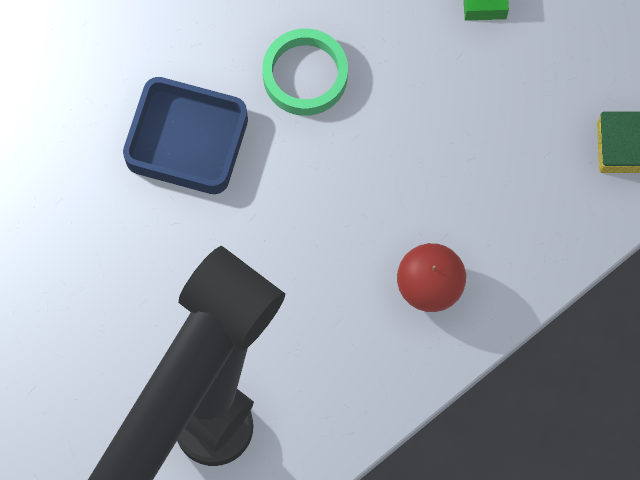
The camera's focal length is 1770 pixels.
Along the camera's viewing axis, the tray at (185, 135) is 201 centimeters out.
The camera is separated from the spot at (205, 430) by 177 centimeters.
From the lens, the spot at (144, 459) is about 155 centimeters away.
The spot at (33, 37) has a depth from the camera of 205 centimeters.
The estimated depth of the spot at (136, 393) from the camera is 193 centimeters.
